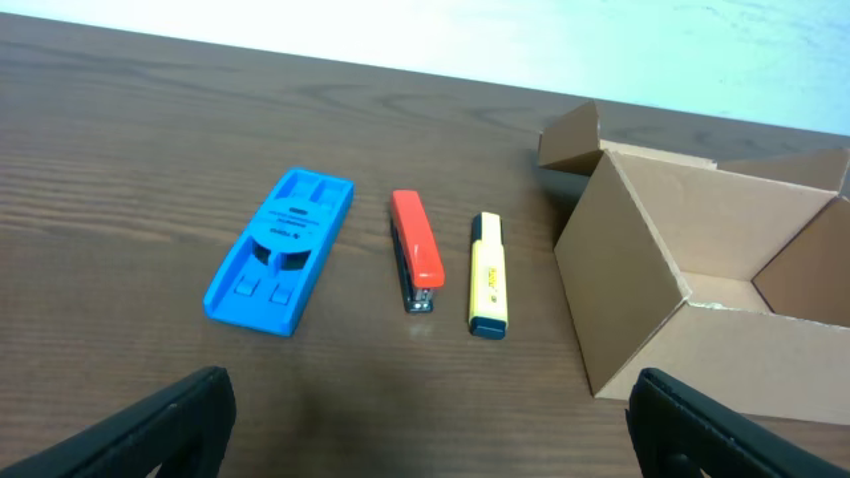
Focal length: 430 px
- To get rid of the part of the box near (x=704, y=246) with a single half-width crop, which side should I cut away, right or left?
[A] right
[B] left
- A
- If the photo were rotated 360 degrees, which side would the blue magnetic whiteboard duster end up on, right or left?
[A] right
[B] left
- B
